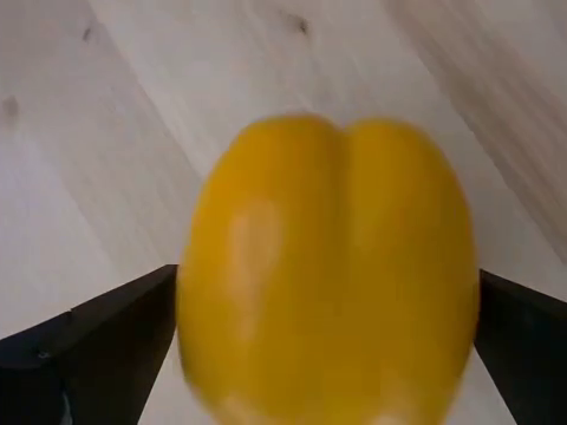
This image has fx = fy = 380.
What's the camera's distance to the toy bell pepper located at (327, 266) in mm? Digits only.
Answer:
80
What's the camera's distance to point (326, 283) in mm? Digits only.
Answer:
80
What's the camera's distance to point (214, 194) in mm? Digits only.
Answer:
89
